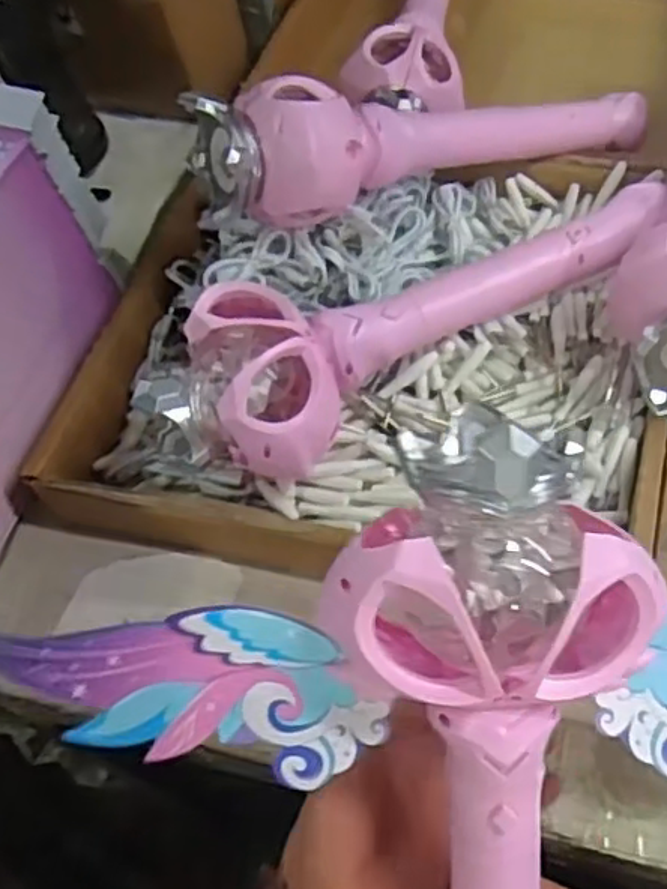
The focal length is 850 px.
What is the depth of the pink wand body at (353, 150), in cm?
59.4
